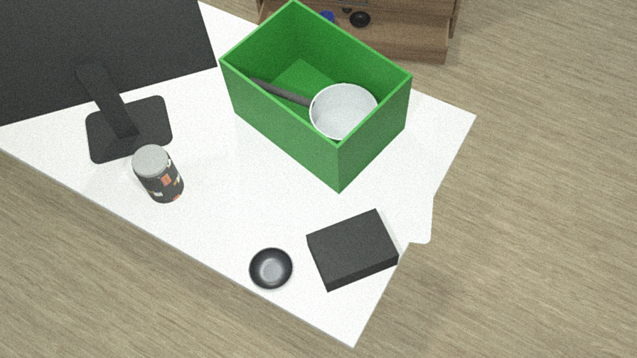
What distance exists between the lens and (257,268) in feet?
4.33

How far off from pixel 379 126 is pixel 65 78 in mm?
731

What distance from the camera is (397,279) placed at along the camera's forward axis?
2.05 m

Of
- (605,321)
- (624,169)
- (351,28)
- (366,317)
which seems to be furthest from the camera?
(351,28)

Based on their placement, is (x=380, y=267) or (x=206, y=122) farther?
(x=206, y=122)

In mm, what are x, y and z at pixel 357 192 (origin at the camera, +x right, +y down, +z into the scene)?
(96, 34, 1408)

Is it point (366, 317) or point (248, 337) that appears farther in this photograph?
point (248, 337)

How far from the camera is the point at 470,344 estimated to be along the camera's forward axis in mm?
1929

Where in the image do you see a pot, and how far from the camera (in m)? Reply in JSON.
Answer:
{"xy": [330, 106], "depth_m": 1.511}

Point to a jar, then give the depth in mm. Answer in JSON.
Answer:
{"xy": [157, 173], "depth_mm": 1300}

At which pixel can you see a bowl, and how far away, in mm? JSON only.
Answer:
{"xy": [271, 268], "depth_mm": 1322}

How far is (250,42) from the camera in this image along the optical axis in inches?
54.99

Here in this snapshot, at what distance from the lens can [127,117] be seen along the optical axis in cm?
144.4

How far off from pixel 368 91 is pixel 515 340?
1.05m

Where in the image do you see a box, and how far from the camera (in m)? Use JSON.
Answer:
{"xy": [352, 249], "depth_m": 1.267}

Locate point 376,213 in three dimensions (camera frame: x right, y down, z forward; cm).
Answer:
(13.3, 7.9, 130.7)

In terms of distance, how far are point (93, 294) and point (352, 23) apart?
5.223ft

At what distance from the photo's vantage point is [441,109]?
59.72 inches

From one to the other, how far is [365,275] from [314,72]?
0.61 metres

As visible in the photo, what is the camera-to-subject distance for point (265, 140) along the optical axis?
1495mm

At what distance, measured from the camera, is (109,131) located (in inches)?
59.90
